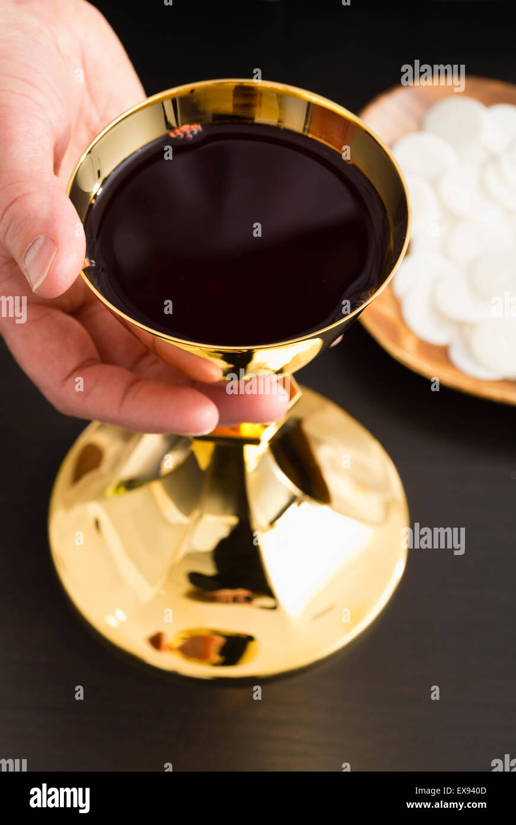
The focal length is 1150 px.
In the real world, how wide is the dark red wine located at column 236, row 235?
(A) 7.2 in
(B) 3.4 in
(B)
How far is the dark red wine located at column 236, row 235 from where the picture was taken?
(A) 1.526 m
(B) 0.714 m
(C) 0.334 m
(C)
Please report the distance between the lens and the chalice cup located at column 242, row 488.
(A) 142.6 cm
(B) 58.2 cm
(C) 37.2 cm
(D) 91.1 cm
(C)
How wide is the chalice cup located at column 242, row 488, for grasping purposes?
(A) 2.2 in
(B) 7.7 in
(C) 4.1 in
(C)
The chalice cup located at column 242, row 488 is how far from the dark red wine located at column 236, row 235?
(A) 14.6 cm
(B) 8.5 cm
(B)
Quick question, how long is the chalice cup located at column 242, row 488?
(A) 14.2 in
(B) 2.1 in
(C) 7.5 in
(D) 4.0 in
(C)
